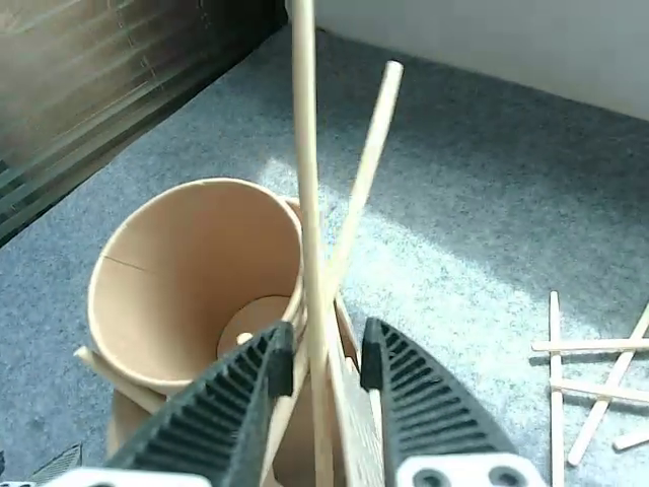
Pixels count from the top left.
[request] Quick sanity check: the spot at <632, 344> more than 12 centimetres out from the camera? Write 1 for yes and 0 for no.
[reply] 1
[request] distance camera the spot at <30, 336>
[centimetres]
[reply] approx. 39.5 centimetres
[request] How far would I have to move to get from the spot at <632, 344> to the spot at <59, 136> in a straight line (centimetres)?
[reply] approx. 54.3 centimetres
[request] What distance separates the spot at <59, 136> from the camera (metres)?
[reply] approx. 0.487 metres
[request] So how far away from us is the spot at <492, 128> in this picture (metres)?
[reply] approx. 0.390 metres
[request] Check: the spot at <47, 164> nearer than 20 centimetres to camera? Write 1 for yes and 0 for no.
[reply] 0
